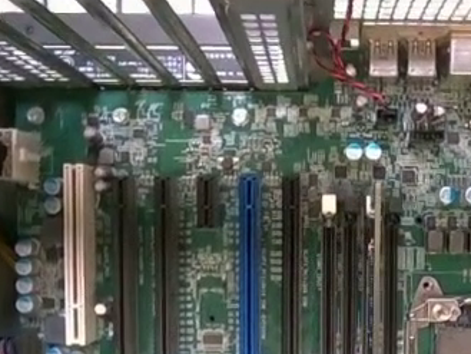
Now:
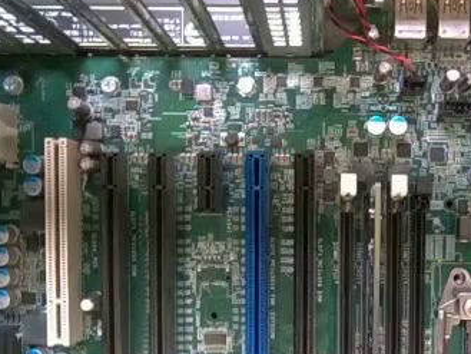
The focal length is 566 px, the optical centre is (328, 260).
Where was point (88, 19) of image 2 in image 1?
[100, 61]
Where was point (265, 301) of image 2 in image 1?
[257, 306]
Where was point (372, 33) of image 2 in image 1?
[350, 71]
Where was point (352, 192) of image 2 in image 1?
[333, 211]
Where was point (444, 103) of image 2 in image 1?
[414, 132]
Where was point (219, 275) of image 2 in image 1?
[216, 283]
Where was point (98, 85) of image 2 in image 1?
[109, 115]
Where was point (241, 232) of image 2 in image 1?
[235, 245]
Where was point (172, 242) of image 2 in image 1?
[175, 254]
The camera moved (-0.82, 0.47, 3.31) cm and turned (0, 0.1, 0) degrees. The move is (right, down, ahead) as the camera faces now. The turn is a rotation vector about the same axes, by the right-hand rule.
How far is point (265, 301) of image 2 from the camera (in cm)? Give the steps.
In image 1: (257, 306)
Lens distortion: small
With the camera's turn undone = (257, 306) rotated by (0, -0.1, 0) degrees = (256, 306)
Disparity in x = 256 - 265 = -9 px, too small to triangulate
Depth ≈ 24.1 cm
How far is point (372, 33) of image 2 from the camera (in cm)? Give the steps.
In image 1: (350, 71)
Lens distortion: small
With the camera's turn undone = (350, 71) rotated by (0, -0.1, 0) degrees = (349, 71)
Disparity in y = 71 - 33 = 38 px
Pixels from centre = 71 - 260 = -189 px
Depth = (focal length * move down - pixels from centre * move ahead) / disparity = (566 * 0.47 - (-189) * 3.31) / 38 = (266.02 - (-625.59)) / 38 = 891.61 / 38 = 23.5 cm
